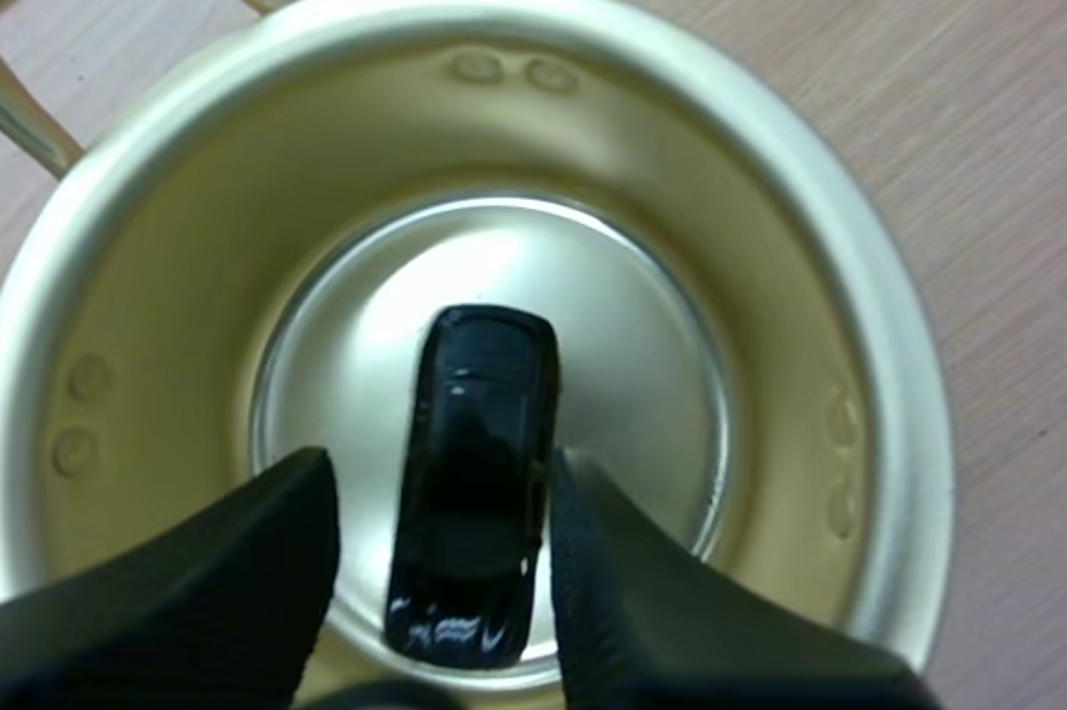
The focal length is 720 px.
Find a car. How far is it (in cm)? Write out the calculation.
Pixel: (474, 479)
Edge pixels: (452, 666), (497, 308)
Span in the image = sqrt((497 - 452)^2 + (666 - 308)^2) = 361 px
True span: about 6.0 cm
Depth = focal length * true span / span in the image = 720 * 6.0 / 361 = 12.0 cm
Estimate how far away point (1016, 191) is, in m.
0.18
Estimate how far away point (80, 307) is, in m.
0.13
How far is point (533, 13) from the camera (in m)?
0.13
